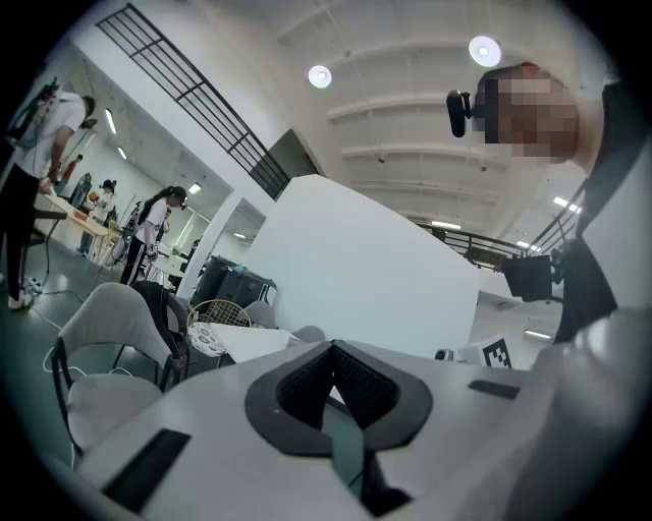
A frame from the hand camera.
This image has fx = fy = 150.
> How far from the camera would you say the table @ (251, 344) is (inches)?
About 29.2 in.
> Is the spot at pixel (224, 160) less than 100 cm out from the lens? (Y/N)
N.
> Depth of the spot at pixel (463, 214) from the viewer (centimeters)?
About 468.2 cm.
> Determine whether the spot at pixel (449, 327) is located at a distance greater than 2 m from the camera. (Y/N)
N.
